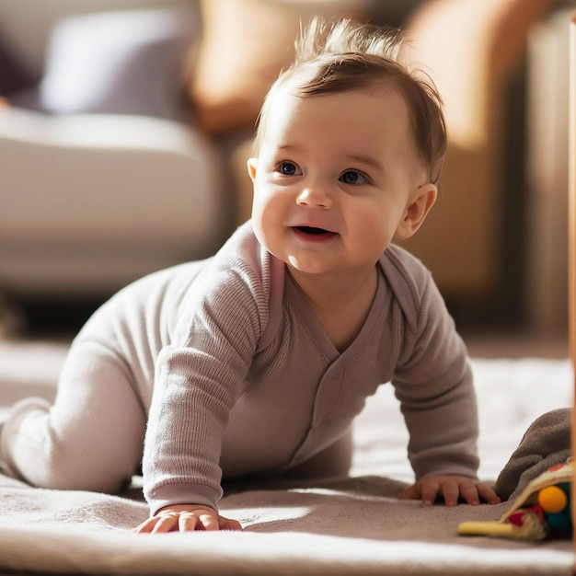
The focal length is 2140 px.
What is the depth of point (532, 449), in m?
1.437
